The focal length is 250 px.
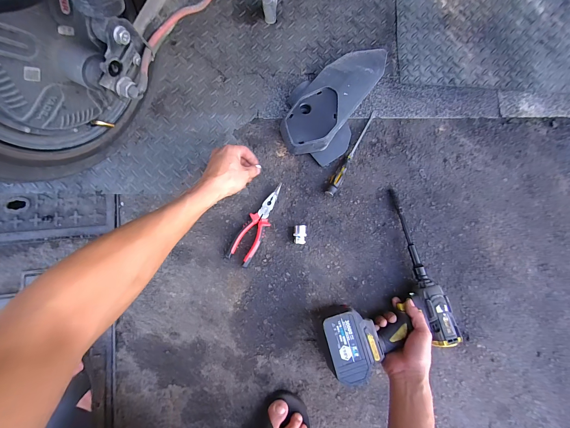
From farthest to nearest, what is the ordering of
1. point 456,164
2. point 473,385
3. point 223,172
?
point 456,164 > point 473,385 > point 223,172

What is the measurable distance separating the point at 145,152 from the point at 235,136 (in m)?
0.204

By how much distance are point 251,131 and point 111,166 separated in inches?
12.69

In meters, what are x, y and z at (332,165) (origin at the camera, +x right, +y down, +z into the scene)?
(0.109, -0.111, 0.582)

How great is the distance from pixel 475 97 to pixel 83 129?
852 mm

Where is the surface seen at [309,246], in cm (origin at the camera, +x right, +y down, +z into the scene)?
(5.3, 7.0, 55.0)

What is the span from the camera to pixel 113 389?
1.638ft

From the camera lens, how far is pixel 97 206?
567mm

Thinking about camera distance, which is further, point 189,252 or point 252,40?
point 252,40

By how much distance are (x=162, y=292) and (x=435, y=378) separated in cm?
57.9

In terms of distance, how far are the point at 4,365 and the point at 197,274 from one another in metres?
0.347

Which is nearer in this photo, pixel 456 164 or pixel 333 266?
pixel 333 266

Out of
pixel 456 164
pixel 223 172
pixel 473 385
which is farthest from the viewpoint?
pixel 456 164

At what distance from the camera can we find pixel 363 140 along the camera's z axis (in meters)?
0.601

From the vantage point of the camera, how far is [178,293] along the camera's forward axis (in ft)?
1.756

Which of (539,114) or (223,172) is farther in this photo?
(539,114)

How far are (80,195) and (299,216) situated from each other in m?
0.489

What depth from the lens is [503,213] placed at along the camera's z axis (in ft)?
1.897

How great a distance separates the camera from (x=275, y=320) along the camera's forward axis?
52.4cm

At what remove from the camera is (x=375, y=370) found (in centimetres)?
50.5

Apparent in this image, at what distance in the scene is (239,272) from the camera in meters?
0.539

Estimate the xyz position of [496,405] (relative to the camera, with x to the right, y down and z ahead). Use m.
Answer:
(0.405, 0.365, 0.487)

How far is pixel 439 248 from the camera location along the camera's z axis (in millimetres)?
558
